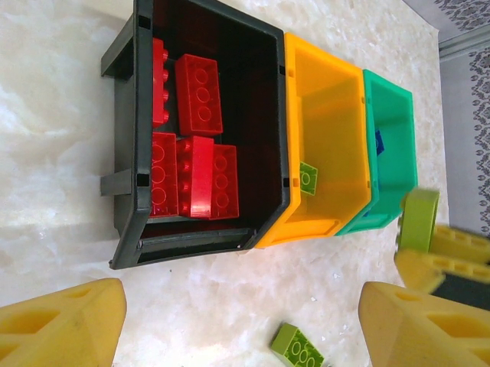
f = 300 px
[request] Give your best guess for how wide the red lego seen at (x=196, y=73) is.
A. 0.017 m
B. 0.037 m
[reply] B
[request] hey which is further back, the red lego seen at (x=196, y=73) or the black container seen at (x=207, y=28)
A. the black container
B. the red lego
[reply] B
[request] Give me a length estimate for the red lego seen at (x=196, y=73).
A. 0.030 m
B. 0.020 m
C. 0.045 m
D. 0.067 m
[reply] D
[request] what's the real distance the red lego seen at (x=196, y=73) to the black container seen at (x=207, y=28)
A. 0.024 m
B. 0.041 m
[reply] B
